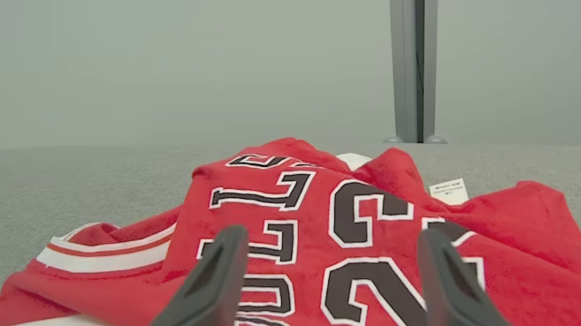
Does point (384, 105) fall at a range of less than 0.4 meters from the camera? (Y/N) N.
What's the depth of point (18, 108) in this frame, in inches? 39.4 inches.
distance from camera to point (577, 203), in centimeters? 27.2 centimeters.
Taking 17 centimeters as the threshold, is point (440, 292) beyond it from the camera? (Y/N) N.
